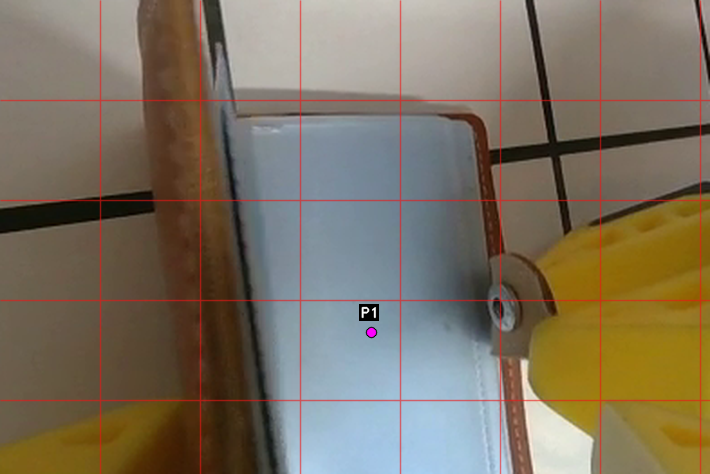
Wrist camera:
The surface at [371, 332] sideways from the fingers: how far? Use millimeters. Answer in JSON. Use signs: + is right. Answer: {"right_mm": -4}
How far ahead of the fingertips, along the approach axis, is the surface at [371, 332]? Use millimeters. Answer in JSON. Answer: {"estimate_mm": 46}
